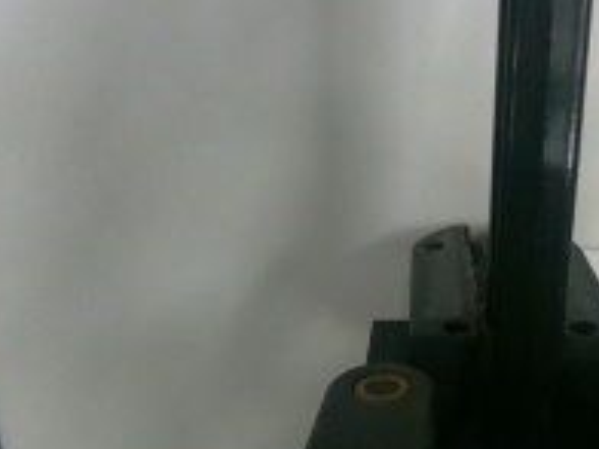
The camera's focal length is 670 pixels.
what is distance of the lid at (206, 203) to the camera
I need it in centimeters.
approx. 14.9 cm
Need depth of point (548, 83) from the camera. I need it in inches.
approx. 2.7 in
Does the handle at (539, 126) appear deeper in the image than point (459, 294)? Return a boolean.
false
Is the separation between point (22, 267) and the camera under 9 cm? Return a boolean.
false
